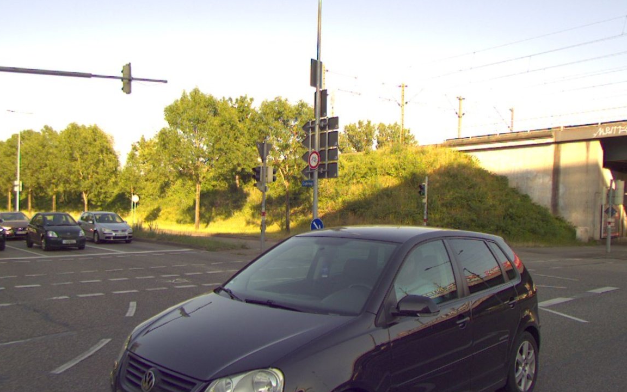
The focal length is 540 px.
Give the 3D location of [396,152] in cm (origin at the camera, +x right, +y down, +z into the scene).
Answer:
(591, -304, 4064)

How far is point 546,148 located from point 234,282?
3666 centimetres

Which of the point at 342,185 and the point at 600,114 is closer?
the point at 600,114

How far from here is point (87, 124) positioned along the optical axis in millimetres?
57714

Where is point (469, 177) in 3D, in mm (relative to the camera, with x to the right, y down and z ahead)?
(10065, -1117, 37075)

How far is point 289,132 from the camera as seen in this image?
104ft

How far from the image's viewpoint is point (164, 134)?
38.9 meters

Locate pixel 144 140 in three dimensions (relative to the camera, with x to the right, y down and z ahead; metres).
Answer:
(-23.27, -7.38, 72.46)

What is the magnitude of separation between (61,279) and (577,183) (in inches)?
1283

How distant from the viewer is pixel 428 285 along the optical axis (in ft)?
13.9

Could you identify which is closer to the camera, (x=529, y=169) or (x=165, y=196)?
(x=529, y=169)

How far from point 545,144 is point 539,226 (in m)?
6.84

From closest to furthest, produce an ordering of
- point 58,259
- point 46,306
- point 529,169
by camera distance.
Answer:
point 46,306 < point 58,259 < point 529,169

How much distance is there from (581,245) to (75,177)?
46.2 metres

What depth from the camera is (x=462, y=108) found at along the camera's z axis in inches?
2600

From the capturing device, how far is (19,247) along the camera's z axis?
68.8ft

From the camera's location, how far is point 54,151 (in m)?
54.7

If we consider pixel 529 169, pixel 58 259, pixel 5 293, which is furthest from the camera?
pixel 529 169

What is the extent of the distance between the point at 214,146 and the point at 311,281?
114 ft

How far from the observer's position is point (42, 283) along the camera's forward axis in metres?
10.9

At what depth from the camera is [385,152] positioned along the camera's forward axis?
45258 millimetres

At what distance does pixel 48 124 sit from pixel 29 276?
61382 millimetres

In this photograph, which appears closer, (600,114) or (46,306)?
(46,306)
